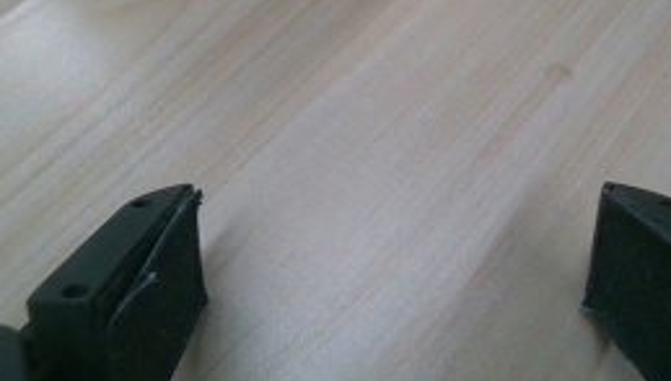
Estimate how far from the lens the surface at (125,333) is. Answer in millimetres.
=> 69 mm.
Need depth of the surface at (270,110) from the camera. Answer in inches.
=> 5 in.
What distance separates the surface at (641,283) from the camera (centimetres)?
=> 8 cm.
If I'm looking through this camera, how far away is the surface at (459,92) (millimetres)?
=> 129 mm.
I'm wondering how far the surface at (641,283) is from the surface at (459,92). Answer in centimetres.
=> 6 cm.
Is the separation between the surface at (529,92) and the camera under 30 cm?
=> Yes.
